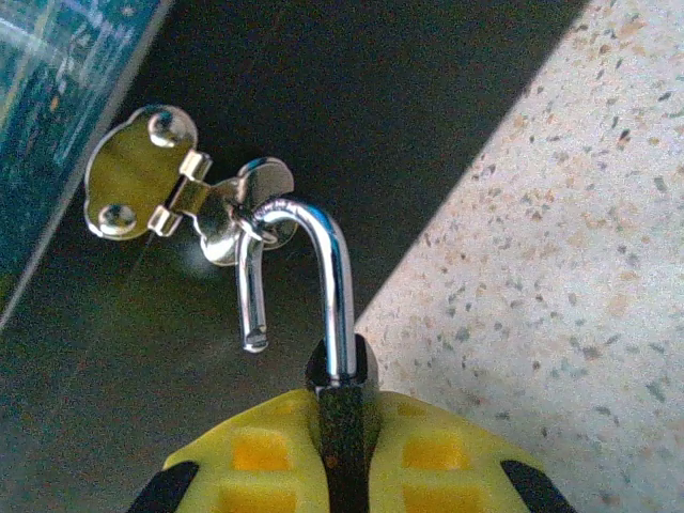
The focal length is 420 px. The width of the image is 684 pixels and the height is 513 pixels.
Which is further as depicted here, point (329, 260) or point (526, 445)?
point (526, 445)

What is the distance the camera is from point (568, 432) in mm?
88

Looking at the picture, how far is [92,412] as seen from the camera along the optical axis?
101 mm

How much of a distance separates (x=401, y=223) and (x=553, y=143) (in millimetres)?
43

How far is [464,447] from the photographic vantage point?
6.7cm

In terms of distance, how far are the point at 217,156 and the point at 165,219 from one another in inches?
0.69

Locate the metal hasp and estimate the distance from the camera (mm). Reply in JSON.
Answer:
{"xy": [161, 182], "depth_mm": 80}

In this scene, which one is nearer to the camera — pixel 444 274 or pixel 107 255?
pixel 107 255

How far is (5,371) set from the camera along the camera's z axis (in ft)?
0.290

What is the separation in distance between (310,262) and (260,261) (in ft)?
0.076

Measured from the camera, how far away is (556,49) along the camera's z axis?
111 mm

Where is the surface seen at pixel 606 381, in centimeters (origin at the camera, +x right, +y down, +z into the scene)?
(5.5, 2.5, 8.6)

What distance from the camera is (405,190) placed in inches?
4.45

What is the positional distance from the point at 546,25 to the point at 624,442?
0.330 feet

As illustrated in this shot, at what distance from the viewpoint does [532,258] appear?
0.101 meters

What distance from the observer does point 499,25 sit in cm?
10.2

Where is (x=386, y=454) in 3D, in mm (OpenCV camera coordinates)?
(7, 31, 66)

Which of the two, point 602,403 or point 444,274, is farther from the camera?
point 444,274

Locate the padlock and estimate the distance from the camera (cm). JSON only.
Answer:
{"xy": [340, 369], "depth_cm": 6.9}
